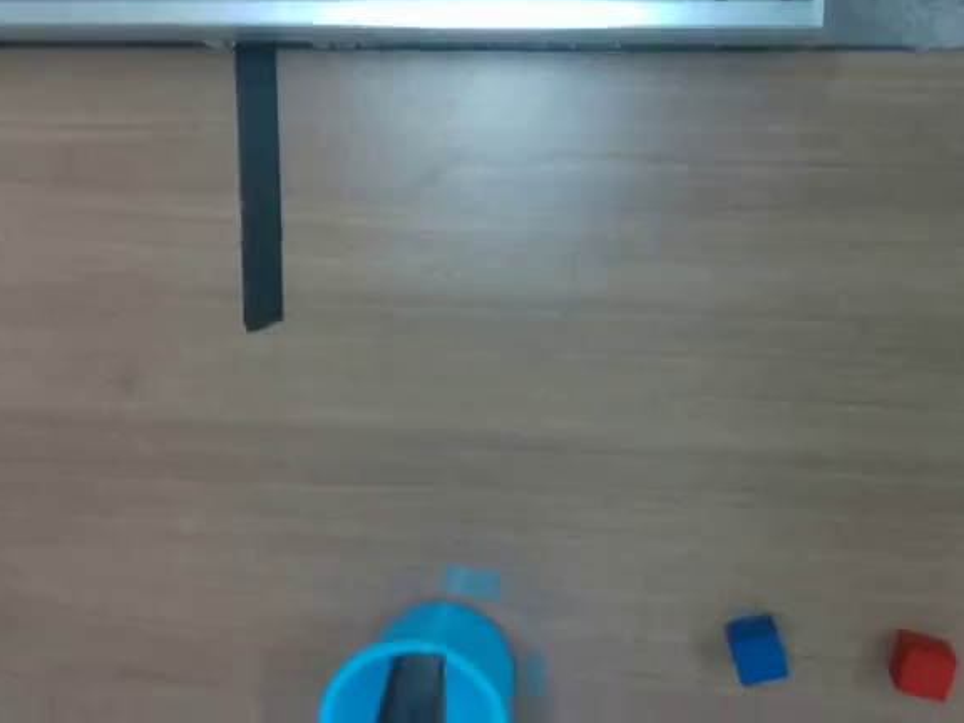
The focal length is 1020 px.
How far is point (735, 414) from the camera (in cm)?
55.3
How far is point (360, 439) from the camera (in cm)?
58.3
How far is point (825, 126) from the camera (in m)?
0.527
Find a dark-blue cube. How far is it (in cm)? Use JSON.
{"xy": [755, 646], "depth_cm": 54.2}
